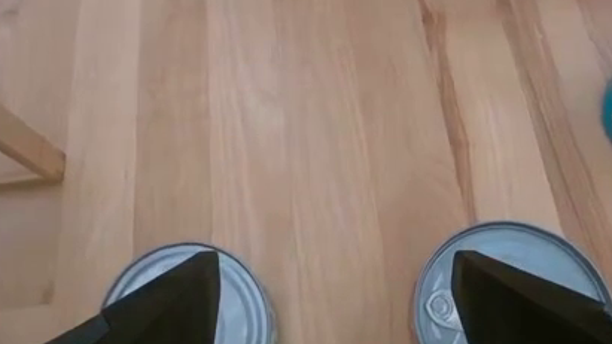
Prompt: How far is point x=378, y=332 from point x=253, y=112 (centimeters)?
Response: About 14.8 cm

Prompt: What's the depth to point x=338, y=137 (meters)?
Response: About 0.287 m

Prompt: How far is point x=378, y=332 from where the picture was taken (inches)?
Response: About 9.6 in

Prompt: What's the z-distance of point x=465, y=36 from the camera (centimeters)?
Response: About 30.5 cm

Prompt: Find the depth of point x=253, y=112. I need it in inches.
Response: About 11.8 in

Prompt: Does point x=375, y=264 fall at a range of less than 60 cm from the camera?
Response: Yes

